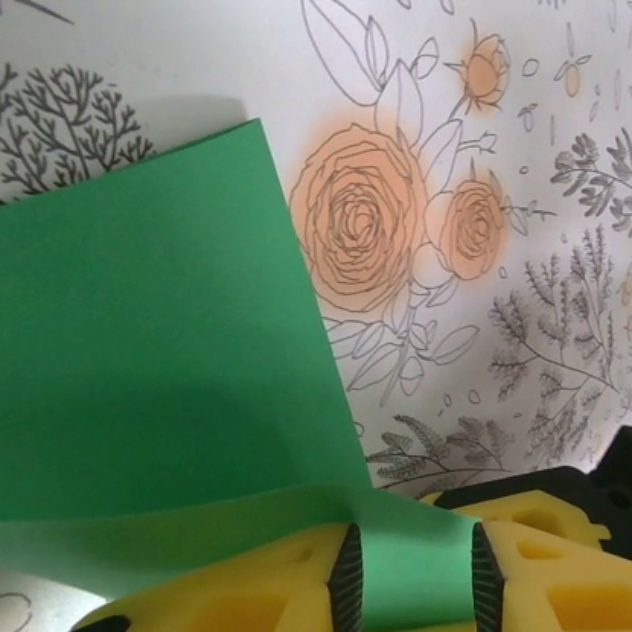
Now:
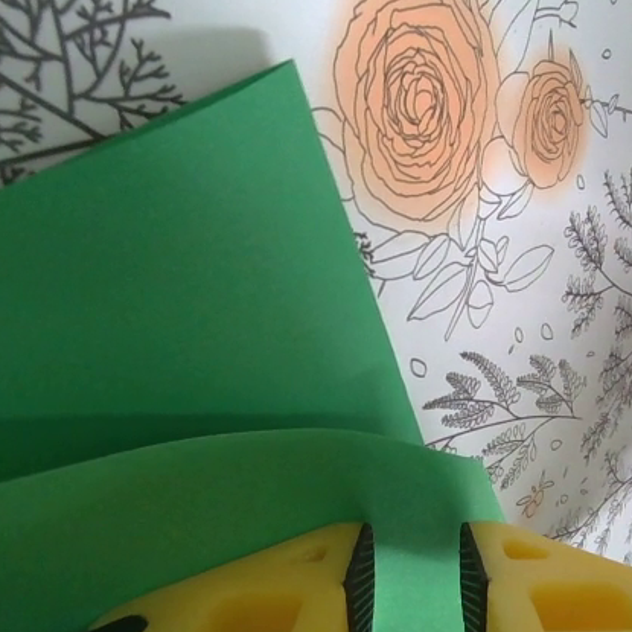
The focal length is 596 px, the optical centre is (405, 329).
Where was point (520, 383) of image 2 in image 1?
[449, 440]
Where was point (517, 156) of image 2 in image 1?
[443, 256]
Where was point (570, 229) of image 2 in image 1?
[494, 311]
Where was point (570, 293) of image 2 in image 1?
[495, 363]
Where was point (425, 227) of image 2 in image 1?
[363, 317]
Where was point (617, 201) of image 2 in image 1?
[539, 286]
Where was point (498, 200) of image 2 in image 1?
[427, 292]
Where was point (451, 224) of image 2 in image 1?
[385, 313]
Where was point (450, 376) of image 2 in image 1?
[385, 436]
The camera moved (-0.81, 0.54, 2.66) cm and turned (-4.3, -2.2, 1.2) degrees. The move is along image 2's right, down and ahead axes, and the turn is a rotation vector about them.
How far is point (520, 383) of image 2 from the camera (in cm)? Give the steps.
Match in image 1: (449, 440)
Lens distortion: small
Without the rotation = (449, 440) rotated by (4.3, 2.2, -1.2) degrees = (473, 393)
Shift in x = 473 - 520 = -47 px
Pixels from centre = 473 - 405 = 68 px
Depth = (focal length × move right - pixels from centre × move ahead) / shift = (596 × (-0.81) - 68 × 2.66) / (-47) = (-482.76 - 180.88) / (-47) = -663.64 / (-47) = 14.1 cm
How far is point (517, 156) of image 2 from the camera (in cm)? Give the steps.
Match in image 1: (443, 256)
Lens distortion: small
Without the rotation = (443, 256) rotated by (4.3, 2.2, -1.2) degrees = (465, 209)
Shift in y = 209 - 156 = 53 px
Pixels from centre = 209 - 329 = -120 px
Depth = (focal length × move down - pixels from centre × move ahead) / shift = (596 × 0.54 - (-120) × 2.66) / 53 = (321.84 - (-319.2)) / 53 = 641.04 / 53 = 12.1 cm
